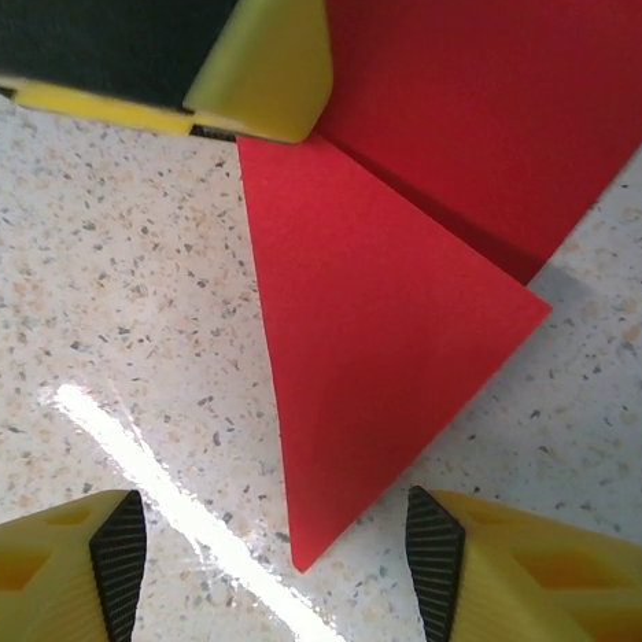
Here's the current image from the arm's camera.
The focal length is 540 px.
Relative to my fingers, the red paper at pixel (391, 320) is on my right.
